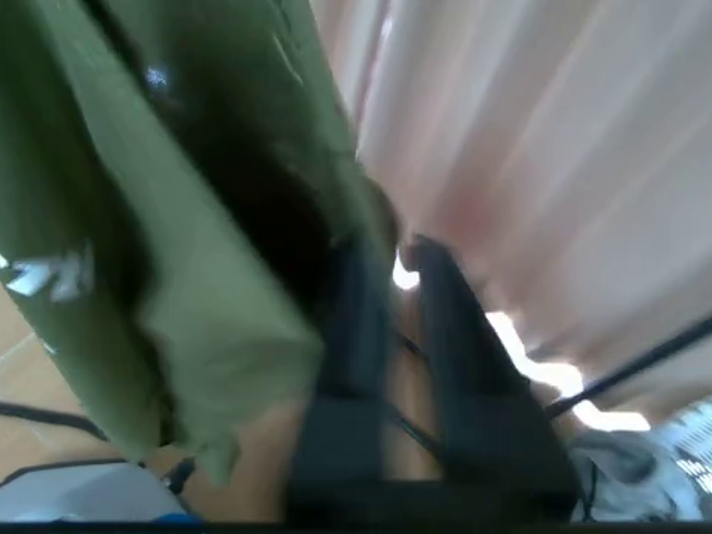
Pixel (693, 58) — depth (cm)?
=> 58.4 centimeters
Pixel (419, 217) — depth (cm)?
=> 109.5 centimeters
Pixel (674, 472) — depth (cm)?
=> 49.7 centimeters
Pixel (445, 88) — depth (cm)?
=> 80.8 centimeters
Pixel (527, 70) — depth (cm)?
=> 69.8 centimeters
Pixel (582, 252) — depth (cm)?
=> 91.4 centimeters
